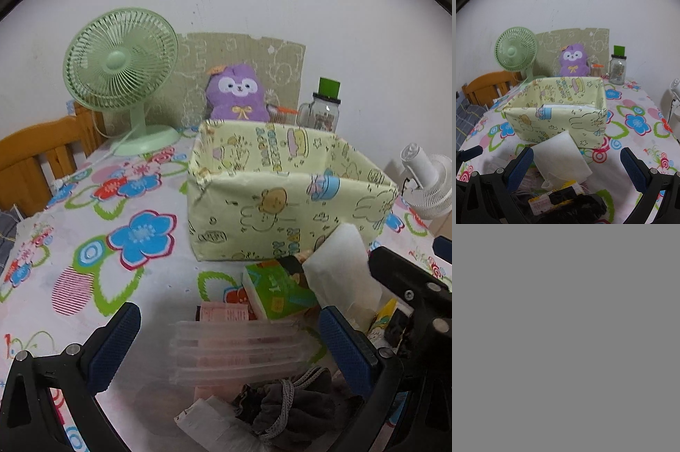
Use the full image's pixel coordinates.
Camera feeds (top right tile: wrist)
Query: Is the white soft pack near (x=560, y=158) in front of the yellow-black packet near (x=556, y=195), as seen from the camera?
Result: No
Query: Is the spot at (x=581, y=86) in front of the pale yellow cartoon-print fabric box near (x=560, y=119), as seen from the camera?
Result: No
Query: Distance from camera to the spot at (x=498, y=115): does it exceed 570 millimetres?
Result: No
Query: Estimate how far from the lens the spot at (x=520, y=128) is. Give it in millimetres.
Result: The spot at (x=520, y=128) sits about 202 millimetres away.
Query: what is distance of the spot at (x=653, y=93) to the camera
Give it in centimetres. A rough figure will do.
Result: Estimated at 54 centimetres.
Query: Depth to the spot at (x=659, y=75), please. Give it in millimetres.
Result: Depth: 462 millimetres.
